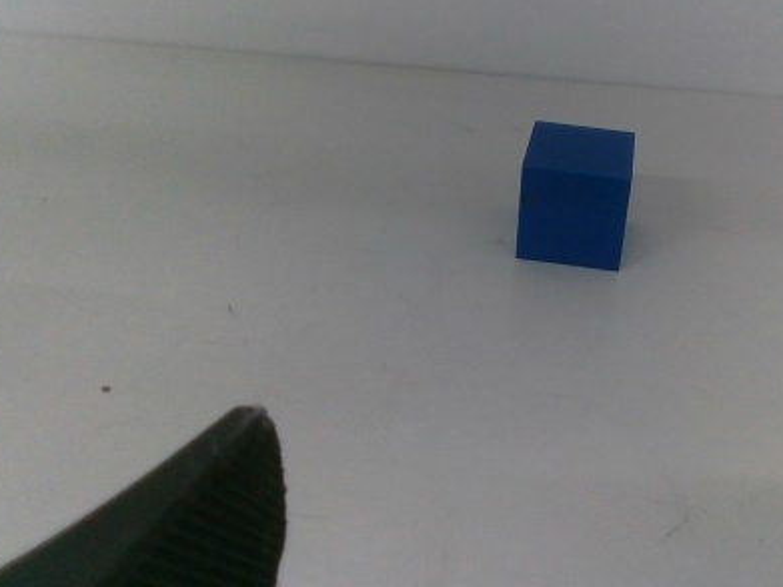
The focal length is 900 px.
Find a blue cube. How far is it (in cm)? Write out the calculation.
Location: (579, 159)
Edges: (566, 262), (582, 127)
Span in the image = √((582 - 566)² + (262 - 127)²) = 136 px
Actual span ≈ 7.0 cm
Depth = focal length · actual span / span in the image = 900 · 7.0 / 136 = 46.3 cm
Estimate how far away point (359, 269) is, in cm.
42.5
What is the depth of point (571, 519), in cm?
30.2
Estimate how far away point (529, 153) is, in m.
0.431
